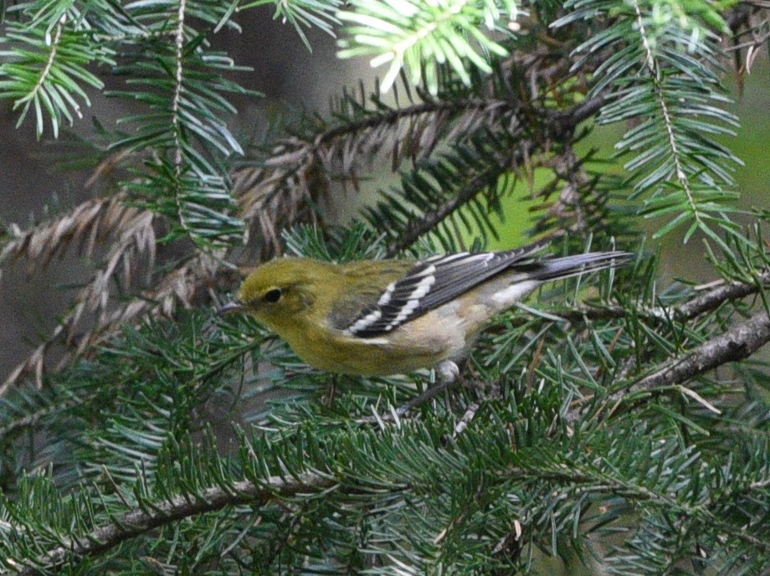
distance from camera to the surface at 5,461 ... 16.3 in.
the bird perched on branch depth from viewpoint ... 18.6 in.
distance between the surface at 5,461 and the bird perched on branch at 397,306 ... 5.5 in.
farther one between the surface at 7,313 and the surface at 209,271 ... The surface at 7,313.
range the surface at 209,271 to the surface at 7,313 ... 6.6 in.
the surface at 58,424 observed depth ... 16.0 in.
